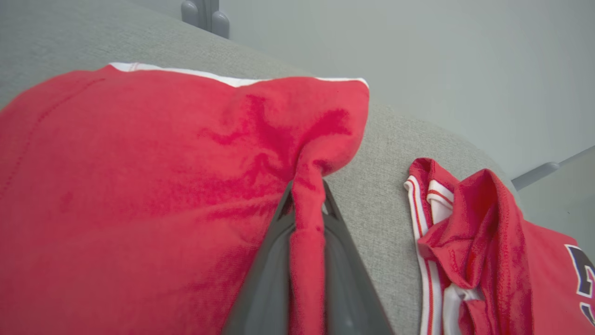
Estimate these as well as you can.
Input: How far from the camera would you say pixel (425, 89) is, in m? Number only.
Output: 0.523
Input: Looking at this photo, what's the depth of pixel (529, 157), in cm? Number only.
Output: 59.4
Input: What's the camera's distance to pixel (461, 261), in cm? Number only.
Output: 15.7
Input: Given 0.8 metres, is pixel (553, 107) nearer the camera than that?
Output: yes
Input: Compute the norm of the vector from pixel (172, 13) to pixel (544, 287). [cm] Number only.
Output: 73.1
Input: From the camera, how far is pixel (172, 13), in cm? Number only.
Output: 51.9
